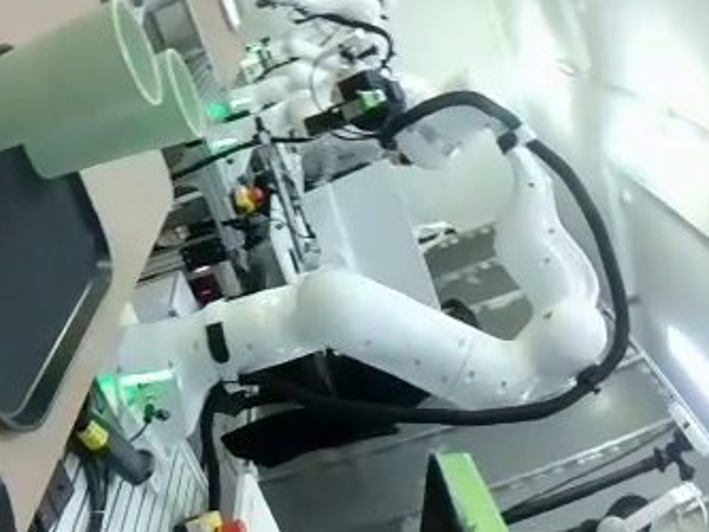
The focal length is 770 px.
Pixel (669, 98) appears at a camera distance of 348 centimetres.
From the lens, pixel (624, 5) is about 354 centimetres away.
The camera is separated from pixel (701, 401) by 390 centimetres.
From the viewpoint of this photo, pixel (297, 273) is 268 centimetres away.
